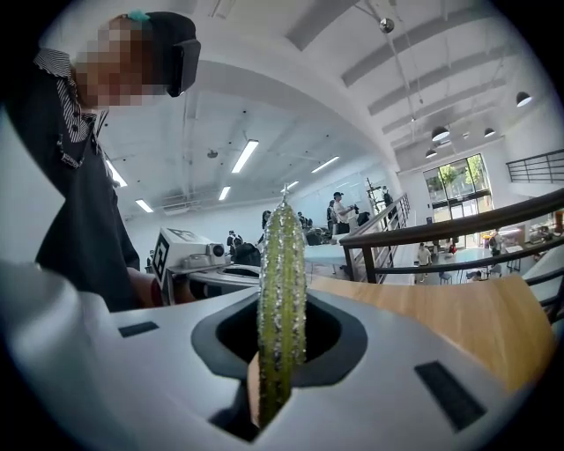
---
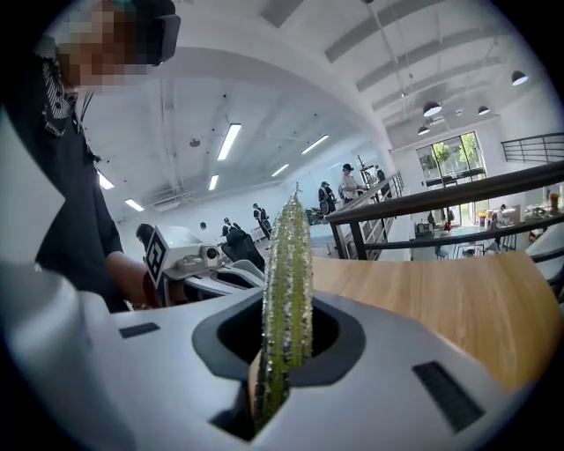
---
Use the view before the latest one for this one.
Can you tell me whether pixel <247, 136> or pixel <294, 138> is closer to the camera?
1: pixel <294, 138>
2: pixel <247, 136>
2
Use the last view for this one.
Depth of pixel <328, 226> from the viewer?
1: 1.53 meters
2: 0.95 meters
1
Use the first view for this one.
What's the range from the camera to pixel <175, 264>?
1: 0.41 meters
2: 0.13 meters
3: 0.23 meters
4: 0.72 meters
2
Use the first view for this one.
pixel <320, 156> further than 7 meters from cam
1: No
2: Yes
1
